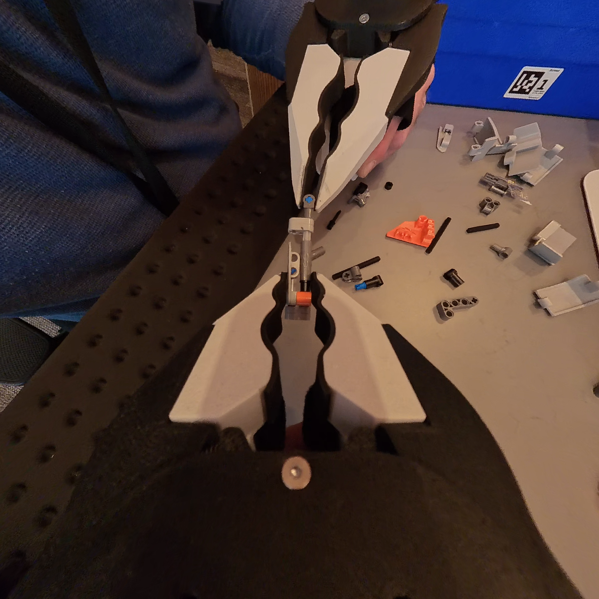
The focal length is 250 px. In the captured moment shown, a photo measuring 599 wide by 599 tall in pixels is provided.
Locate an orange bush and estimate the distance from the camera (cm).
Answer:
(303, 297), 13.3 cm

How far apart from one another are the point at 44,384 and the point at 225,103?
1.011ft

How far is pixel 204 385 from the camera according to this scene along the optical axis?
71 mm

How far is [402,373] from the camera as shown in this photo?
7.5cm

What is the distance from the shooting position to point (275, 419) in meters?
0.177

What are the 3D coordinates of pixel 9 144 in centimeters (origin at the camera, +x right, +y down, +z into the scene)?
(-15.9, -8.5, 13.8)

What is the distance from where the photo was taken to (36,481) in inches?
5.70

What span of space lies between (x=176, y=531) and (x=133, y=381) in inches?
6.07

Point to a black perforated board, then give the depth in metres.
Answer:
(146,308), 0.186 metres

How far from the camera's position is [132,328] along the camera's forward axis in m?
0.180

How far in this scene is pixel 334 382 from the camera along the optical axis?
0.237 feet

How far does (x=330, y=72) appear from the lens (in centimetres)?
15.4

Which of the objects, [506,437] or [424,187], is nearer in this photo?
[506,437]

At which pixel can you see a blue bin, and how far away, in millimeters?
(502, 39), 244 millimeters

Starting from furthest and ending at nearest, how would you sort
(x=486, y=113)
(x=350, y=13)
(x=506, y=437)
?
(x=486, y=113) → (x=506, y=437) → (x=350, y=13)

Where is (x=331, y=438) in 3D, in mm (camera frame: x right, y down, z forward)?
(22, 96, 173)

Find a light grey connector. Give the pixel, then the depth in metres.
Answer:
(301, 225), 0.148 metres

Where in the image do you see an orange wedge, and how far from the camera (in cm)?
(411,231), 23.2 cm

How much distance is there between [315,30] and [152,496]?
0.240 m

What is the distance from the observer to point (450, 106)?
31.0cm

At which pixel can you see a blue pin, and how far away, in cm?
(309,200), 15.5 cm

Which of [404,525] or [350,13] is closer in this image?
[404,525]

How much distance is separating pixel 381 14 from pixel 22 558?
1.181 ft
